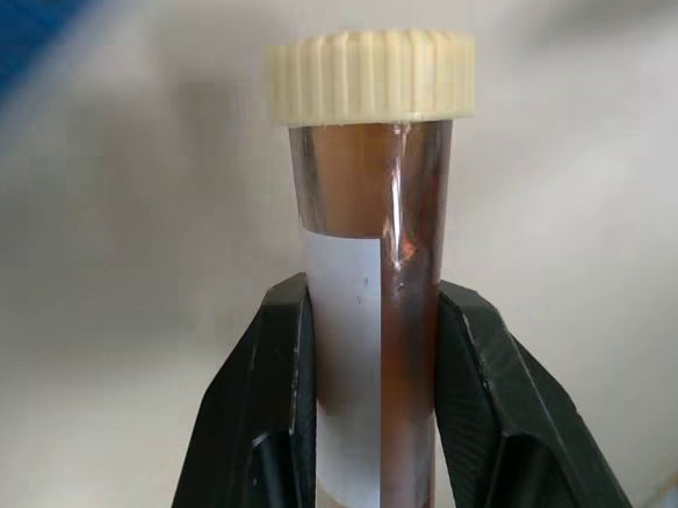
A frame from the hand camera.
(1) What distance separates the spot at pixel [143, 44] from the camera in centimetres? Number only.
Solution: 11.9
(2) camera to the brown test tube distance pls
(Unit: centimetres) Number only. Write none for anything that's not in the picture.
Solution: 7.5
(3) Please give distance of the spot at pixel [164, 140] from the spot at pixel [396, 307]. (Unit: centimetres) Number only.
Solution: 8.4
